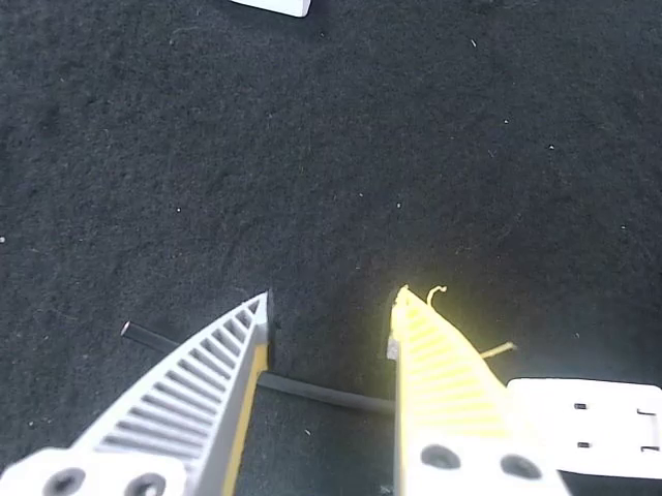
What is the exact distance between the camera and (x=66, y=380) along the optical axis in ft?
0.519

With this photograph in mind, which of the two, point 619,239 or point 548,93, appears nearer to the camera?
point 619,239

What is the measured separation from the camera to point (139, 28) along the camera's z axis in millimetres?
213

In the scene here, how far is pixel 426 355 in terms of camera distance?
101 mm

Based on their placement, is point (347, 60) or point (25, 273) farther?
point (347, 60)

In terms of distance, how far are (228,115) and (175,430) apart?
0.149m

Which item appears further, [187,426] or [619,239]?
[619,239]

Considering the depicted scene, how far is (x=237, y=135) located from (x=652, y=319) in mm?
183

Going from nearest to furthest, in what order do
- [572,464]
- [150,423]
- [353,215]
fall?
[150,423]
[572,464]
[353,215]

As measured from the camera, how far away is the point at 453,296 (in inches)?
7.20

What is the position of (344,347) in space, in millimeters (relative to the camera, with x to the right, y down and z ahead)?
(9, 39, 172)

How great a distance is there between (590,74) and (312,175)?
0.149 meters

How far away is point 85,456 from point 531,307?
0.536 ft

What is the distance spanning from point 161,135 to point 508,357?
162 mm

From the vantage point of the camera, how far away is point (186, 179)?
0.189m

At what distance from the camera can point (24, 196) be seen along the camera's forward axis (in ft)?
0.590

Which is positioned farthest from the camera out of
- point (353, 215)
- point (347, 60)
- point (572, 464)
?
point (347, 60)

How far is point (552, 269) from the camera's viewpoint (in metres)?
0.191

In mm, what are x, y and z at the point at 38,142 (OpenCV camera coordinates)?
(-112, -40, 188)

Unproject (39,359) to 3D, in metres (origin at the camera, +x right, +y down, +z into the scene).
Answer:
(-0.095, 0.040, 0.160)

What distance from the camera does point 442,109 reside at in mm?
215

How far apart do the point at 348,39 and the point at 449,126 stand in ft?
0.210

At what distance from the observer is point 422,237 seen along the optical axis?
0.191 meters
